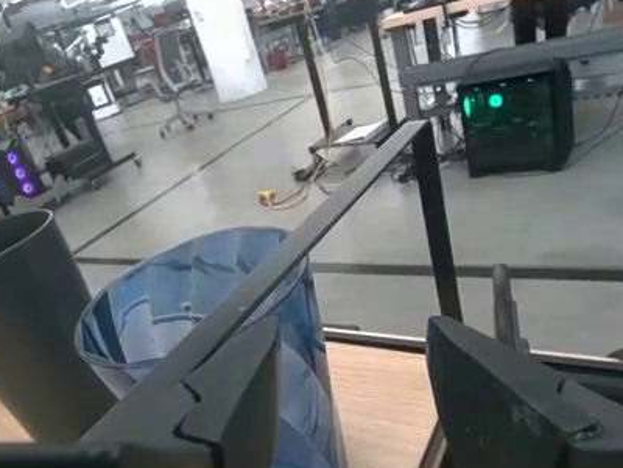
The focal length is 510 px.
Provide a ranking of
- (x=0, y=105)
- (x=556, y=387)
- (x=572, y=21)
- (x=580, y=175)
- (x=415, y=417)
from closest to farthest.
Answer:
(x=556, y=387) < (x=415, y=417) < (x=580, y=175) < (x=572, y=21) < (x=0, y=105)

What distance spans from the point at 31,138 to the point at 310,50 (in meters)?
2.55

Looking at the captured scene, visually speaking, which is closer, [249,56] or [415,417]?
[415,417]

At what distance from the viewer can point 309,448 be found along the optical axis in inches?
7.95

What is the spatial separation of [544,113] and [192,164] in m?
2.68

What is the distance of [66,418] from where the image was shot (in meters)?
0.29

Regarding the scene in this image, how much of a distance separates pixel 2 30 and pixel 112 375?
15.563 feet

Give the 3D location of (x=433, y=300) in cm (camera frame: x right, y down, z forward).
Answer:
(41.9, 22.8, 173.6)

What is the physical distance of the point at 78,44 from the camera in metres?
4.28

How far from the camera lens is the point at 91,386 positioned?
0.933 feet

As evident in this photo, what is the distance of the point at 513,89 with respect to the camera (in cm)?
227.6

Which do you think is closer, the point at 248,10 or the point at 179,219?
the point at 179,219

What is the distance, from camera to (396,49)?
2679mm

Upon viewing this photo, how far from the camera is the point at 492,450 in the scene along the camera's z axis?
0.270 feet

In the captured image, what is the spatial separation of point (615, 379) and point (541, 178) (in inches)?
87.74

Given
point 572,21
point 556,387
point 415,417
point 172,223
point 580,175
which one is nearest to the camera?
point 556,387

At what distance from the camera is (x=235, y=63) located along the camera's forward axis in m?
4.71

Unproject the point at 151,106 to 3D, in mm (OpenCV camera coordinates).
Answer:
(-1549, -1228, 4906)

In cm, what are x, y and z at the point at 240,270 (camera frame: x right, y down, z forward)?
(-3.2, 1.7, 22.7)

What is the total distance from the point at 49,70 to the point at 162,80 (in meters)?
0.96

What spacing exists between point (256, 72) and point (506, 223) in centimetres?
335.6

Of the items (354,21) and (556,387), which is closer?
(556,387)

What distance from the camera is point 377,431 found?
260mm
